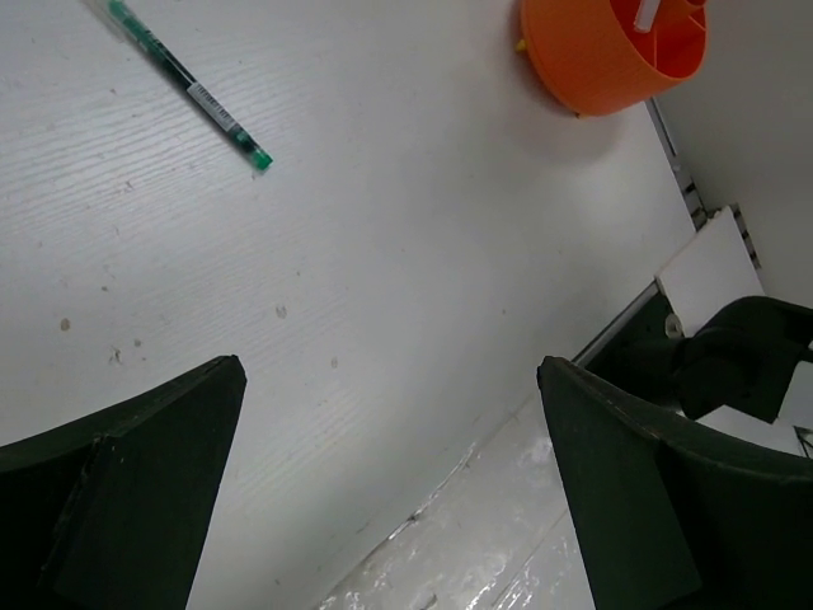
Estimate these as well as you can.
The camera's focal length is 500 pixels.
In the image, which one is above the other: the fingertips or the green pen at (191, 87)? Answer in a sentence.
In the image, the green pen at (191, 87) is above the fingertips.

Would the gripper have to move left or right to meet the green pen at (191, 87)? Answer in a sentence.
With respect to the fingers, the green pen at (191, 87) is located on the left.

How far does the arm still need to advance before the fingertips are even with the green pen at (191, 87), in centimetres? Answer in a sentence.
In the gripper's forward direction, the gap from the tips to the green pen at (191, 87) measures 19.0 centimetres.

